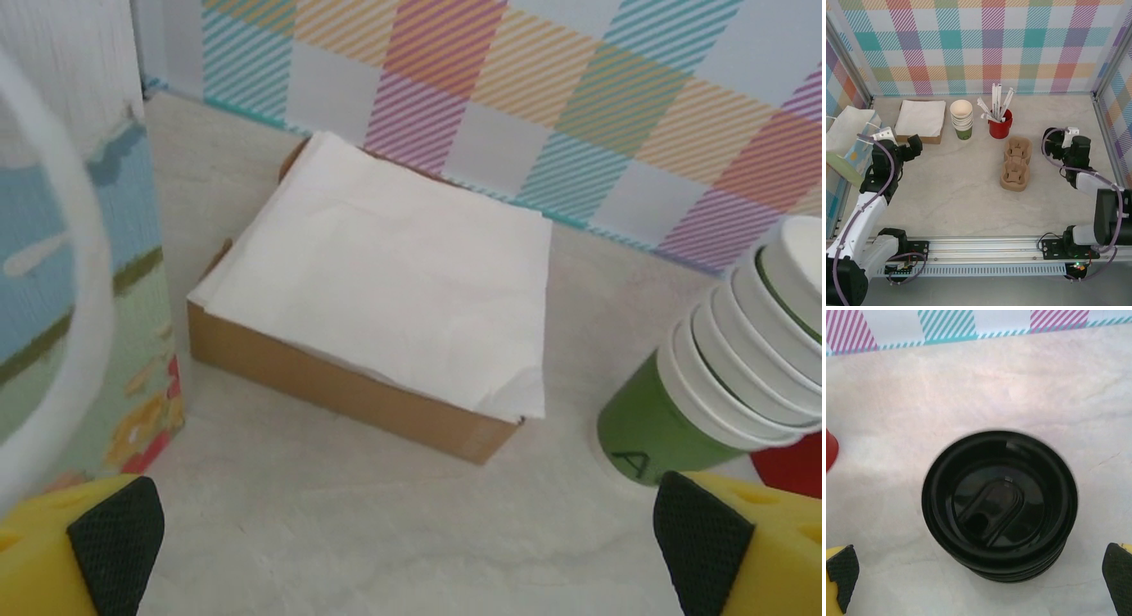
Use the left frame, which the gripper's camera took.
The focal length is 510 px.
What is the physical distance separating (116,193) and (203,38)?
0.414m

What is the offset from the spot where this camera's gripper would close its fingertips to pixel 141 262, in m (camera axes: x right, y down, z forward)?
(-0.096, -0.052, 0.089)

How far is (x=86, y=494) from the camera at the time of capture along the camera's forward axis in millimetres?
80

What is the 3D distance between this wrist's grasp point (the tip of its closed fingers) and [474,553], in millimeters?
232

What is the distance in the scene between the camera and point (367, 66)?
47.8 cm

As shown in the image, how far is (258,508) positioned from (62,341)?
0.511ft

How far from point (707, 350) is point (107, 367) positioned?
0.949 feet

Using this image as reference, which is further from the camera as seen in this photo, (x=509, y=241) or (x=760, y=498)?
(x=509, y=241)

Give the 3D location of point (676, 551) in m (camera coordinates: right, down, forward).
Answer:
(0.047, 0.042, 0.087)

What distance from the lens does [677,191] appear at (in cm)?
51.9

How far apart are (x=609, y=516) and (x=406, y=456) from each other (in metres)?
0.142

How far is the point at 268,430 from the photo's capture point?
1.009 feet

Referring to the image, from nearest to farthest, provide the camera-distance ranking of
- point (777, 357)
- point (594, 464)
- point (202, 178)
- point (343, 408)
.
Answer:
point (777, 357), point (343, 408), point (594, 464), point (202, 178)

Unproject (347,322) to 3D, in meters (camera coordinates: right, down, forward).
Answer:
(-0.033, 0.008, 0.297)

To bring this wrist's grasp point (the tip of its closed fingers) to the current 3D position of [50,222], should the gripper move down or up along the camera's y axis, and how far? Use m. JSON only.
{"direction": "up", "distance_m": 0.058}

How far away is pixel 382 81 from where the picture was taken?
0.486m

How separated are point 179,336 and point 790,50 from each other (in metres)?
0.527

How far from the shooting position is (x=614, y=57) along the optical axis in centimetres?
43.7

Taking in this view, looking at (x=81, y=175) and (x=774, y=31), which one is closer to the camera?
(x=81, y=175)

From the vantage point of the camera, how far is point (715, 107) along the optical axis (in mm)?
454

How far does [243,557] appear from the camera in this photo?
26.1 centimetres

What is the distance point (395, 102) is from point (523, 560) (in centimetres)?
41.5

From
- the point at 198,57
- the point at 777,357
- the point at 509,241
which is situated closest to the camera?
the point at 777,357

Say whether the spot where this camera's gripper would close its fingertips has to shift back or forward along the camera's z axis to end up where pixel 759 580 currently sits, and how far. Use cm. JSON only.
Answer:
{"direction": "back", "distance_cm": 2.5}

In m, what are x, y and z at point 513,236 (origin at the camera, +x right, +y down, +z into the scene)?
(0.086, -0.057, 0.392)

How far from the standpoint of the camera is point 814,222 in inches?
9.92

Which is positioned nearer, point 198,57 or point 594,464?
point 594,464
